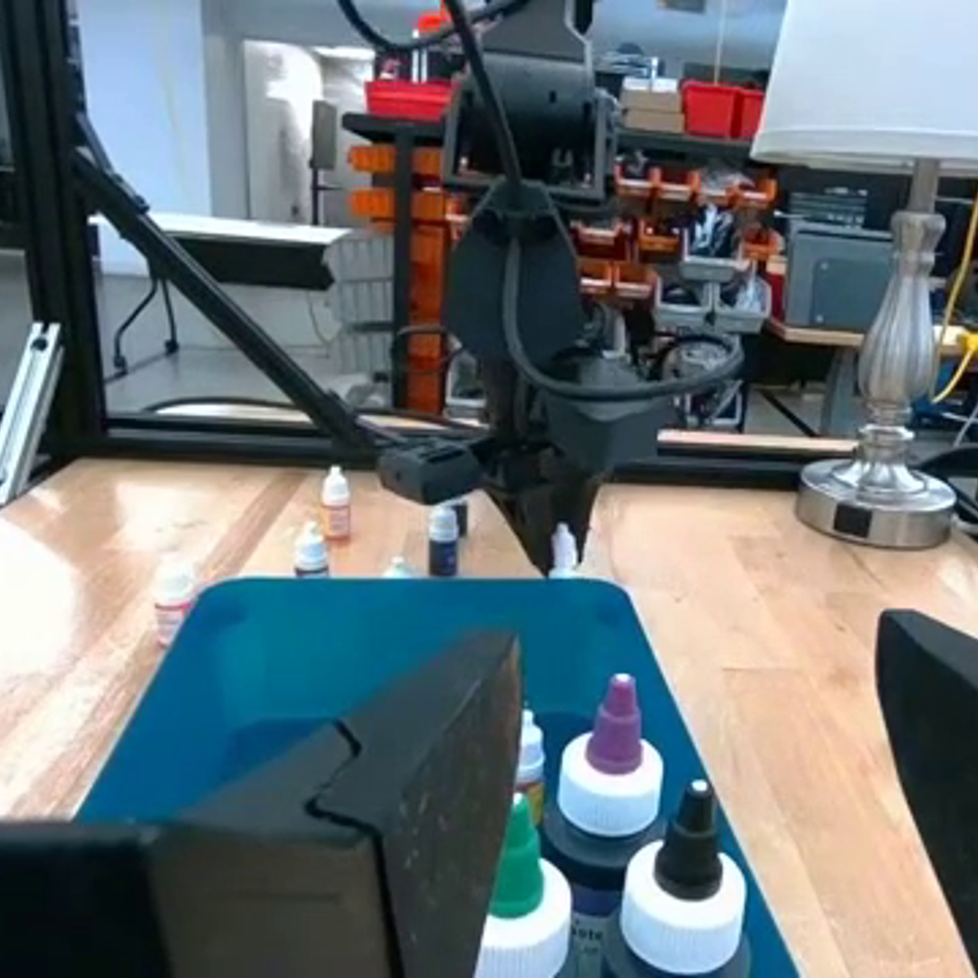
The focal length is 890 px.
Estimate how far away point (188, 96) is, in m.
4.335
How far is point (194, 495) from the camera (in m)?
0.666
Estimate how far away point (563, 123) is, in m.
0.421
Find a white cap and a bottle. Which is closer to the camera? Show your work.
White cap: at (683, 933), depth ≈ 19.0 cm
Bottle: at (604, 805), depth ≈ 22.7 cm
Comparison: 19.0 < 22.7
Closer: white cap
